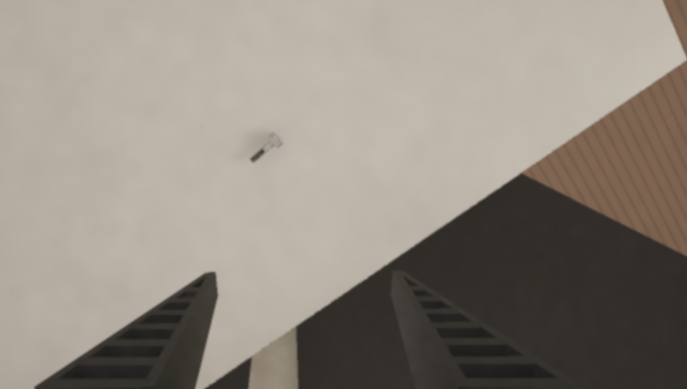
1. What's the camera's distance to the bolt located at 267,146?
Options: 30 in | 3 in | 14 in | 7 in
14 in
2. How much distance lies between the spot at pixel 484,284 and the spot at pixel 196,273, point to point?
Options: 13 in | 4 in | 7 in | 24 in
24 in
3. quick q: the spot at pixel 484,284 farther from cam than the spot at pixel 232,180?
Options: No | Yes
Yes
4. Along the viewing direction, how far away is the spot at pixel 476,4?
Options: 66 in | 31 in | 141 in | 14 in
14 in
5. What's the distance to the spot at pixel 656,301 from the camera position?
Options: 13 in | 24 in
24 in
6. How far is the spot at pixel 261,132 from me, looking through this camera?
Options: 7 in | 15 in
15 in
